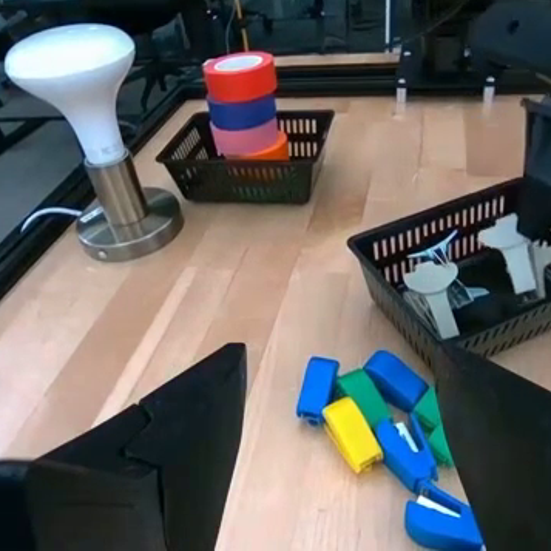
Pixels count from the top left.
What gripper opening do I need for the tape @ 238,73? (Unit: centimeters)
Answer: 6.1 centimeters.
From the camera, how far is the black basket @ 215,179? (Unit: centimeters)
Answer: 48.4 centimeters.
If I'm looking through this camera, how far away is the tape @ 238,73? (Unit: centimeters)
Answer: 42.7 centimeters.
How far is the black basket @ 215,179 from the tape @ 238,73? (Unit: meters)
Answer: 0.102 meters.
